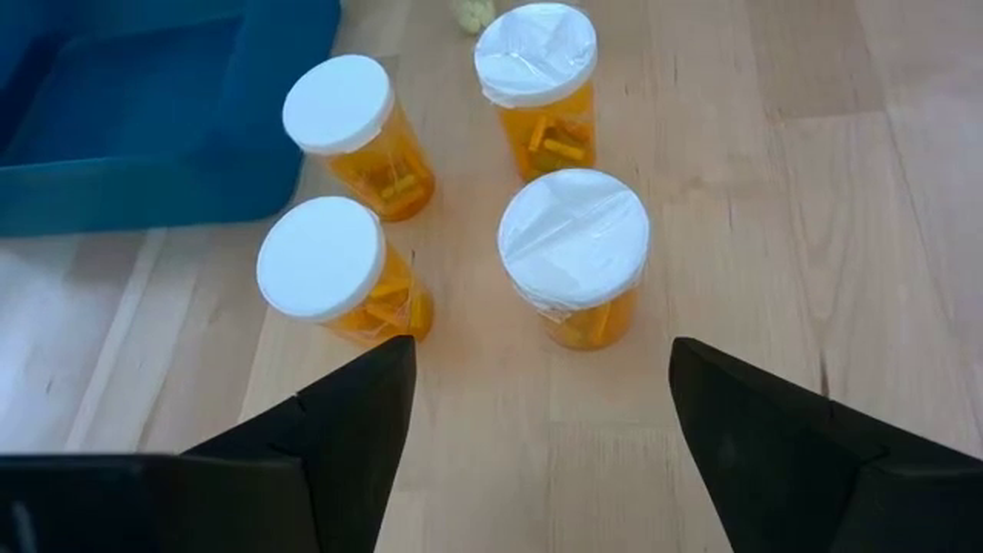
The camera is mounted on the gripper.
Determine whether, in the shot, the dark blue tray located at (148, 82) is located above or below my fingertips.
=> Above.
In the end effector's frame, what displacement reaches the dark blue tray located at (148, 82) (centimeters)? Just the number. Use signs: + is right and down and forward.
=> -25.3, -6.9, 27.1
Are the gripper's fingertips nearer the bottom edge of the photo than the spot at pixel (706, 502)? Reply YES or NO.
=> NO.
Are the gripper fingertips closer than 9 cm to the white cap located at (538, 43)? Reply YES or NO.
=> NO.
